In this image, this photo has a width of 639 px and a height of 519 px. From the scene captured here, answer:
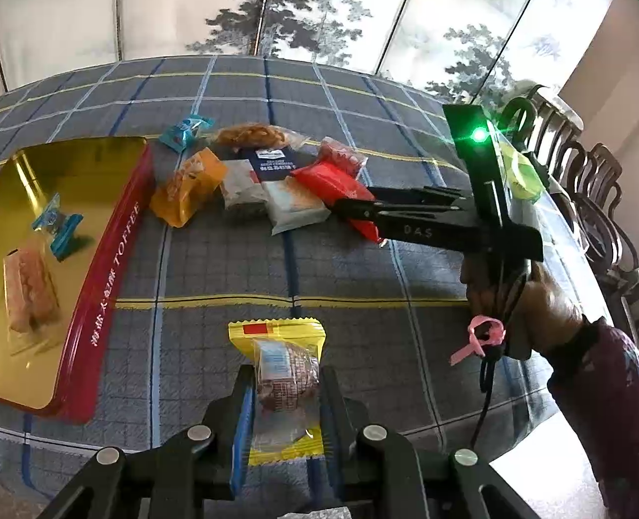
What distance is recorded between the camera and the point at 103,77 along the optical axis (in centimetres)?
39.6

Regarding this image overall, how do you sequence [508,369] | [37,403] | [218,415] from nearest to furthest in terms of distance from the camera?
[218,415]
[37,403]
[508,369]

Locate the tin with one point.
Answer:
[110, 278]

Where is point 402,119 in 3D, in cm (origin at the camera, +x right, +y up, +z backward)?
(15.2, 25.3, -49.6)

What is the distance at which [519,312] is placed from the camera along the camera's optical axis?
0.688 ft

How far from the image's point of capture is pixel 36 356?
145 mm

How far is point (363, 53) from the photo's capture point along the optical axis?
0.995 metres

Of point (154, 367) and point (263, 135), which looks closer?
point (154, 367)

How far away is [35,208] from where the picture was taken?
21.1 centimetres

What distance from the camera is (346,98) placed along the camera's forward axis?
0.485 metres

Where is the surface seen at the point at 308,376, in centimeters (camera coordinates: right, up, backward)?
(-0.4, -4.5, -11.2)

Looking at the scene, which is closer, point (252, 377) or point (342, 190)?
point (252, 377)

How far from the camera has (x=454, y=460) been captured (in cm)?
6.2

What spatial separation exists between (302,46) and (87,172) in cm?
97.2

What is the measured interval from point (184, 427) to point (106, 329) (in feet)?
0.291

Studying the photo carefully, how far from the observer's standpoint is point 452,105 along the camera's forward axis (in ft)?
0.566

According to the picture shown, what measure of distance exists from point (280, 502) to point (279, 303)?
14.3 centimetres

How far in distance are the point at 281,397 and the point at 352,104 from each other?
1.615 ft
